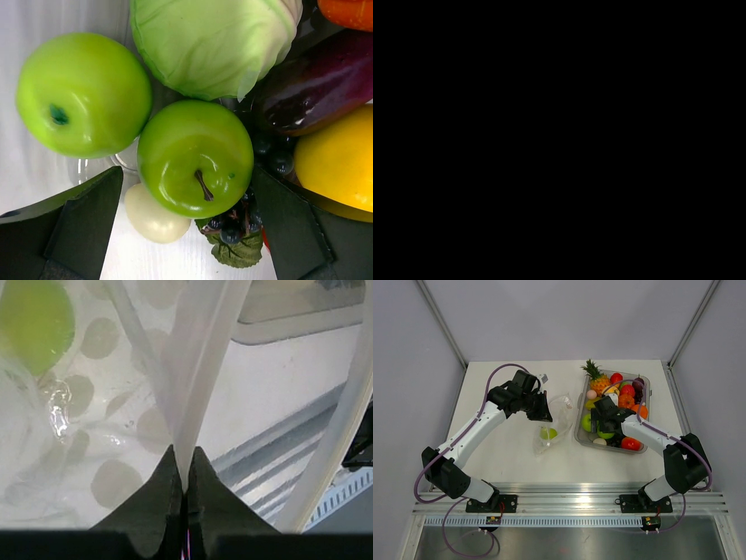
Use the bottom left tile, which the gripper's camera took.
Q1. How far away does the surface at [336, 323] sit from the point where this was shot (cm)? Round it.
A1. Around 33cm.

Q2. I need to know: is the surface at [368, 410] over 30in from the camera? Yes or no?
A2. no

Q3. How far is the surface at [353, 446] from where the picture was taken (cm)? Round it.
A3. 53cm or so.

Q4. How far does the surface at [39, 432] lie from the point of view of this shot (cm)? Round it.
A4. Somewhere near 34cm.

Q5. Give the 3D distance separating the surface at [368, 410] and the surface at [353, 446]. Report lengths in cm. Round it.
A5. Approximately 5cm.

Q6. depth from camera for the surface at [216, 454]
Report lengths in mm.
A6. It's roughly 441mm from the lens.

